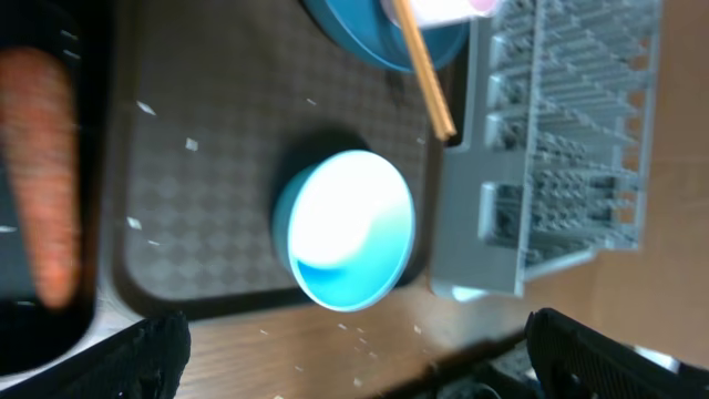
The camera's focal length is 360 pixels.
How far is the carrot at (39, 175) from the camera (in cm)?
17.6
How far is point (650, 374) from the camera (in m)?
0.063
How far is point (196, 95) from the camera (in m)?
0.232
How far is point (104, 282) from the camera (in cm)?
19.8
